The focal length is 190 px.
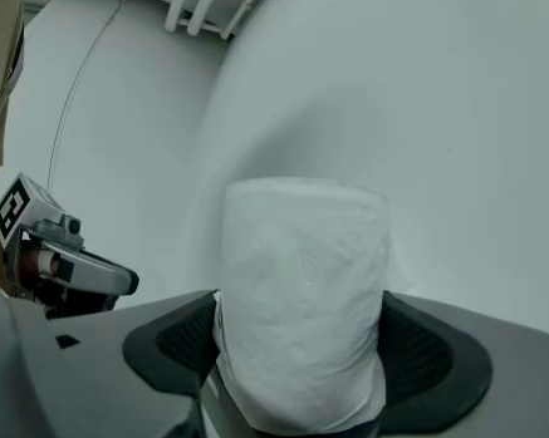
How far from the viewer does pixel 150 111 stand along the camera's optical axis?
94.0cm

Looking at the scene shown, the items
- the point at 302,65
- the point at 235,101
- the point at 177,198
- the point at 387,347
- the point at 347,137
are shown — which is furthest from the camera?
the point at 177,198

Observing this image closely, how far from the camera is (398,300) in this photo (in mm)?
68

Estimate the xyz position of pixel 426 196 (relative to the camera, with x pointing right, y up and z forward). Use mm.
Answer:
(100, 13, 101)

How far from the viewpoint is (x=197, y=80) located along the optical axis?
1.09 meters

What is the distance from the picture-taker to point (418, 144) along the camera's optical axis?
4.17 inches

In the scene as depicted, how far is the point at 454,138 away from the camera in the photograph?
3.33 inches

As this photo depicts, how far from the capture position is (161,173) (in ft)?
3.26

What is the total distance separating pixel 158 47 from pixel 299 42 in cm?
137.6

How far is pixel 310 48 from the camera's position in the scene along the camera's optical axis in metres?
0.23

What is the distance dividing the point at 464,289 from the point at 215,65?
1.70m

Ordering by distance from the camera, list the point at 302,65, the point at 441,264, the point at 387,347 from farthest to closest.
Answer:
the point at 302,65
the point at 441,264
the point at 387,347

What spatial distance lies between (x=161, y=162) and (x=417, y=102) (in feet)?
3.91

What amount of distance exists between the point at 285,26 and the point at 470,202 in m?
0.54

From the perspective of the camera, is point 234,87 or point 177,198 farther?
point 177,198

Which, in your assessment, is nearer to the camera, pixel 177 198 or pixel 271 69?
pixel 271 69

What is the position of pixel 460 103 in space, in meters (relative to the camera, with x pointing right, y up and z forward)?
(0.125, 0.076, 0.078)

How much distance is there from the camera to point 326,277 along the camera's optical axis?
0.207 feet

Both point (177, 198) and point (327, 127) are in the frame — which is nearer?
point (327, 127)

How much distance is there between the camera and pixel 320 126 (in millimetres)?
195

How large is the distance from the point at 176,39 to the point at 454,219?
70.29 inches

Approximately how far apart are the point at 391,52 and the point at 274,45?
1.258 ft

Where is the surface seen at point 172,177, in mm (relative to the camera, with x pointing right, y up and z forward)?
(-590, 226, 1025)
